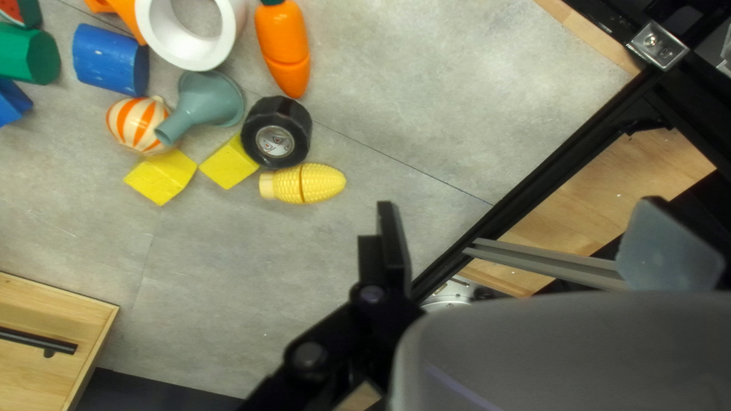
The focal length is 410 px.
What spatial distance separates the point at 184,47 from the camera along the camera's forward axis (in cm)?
28.5

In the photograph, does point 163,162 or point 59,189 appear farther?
point 59,189

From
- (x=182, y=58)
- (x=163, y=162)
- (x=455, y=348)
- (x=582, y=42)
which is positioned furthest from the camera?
(x=163, y=162)

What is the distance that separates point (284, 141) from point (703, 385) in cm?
30.8

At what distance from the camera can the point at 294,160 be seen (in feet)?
1.144

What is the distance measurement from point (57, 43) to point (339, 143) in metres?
0.229

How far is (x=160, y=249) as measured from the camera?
47.7 cm

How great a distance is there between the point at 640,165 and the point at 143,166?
1.461 feet

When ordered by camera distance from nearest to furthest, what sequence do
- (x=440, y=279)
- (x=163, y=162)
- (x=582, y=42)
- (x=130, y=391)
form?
(x=582, y=42) → (x=163, y=162) → (x=440, y=279) → (x=130, y=391)

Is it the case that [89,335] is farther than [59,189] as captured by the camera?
Yes

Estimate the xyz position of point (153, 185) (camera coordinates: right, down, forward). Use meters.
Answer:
(-0.190, -0.021, 0.373)

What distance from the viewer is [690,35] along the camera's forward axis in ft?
0.943

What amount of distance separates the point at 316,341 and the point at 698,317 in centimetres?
7.8

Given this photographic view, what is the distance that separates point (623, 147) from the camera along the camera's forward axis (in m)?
0.361

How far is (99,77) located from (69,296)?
375mm

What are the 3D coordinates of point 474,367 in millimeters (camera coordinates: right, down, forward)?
(19, 27, 70)

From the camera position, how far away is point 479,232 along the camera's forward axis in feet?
1.413

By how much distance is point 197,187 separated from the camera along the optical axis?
1.345ft

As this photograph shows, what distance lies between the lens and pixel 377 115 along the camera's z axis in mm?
349

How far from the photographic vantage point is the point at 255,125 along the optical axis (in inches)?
12.75

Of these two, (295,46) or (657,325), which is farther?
(295,46)

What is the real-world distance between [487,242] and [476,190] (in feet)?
0.173

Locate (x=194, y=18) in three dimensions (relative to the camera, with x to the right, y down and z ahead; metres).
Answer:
(-0.122, -0.138, 0.297)
